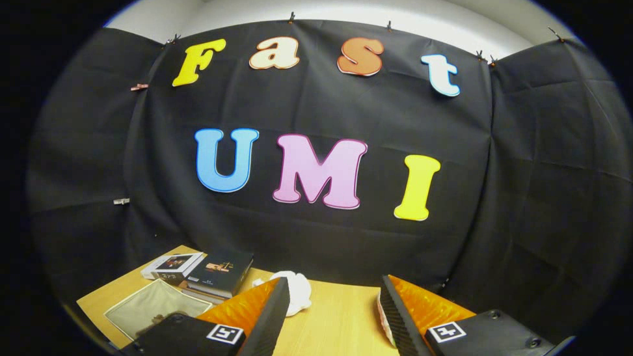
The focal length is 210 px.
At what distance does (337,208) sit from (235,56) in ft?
3.28

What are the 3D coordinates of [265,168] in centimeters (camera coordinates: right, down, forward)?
(-21.1, -4.8, 87.1)

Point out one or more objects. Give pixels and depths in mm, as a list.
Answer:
- white shoe (300, 289): 560 mm

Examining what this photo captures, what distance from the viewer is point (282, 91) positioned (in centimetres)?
85.4

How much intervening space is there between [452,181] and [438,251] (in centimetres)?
39.1

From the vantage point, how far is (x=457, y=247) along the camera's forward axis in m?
0.83

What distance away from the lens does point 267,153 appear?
868mm

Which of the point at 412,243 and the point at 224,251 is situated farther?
the point at 412,243

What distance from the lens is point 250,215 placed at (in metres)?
0.89

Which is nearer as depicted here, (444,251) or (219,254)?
(219,254)

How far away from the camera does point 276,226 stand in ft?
2.88

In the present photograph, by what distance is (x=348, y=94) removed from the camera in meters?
0.84

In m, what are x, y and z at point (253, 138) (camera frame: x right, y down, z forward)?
(-0.270, -0.195, 0.871)

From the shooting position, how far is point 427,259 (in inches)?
33.22

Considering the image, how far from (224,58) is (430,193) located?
4.155 ft

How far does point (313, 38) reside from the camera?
83.4cm

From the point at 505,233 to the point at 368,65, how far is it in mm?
1081
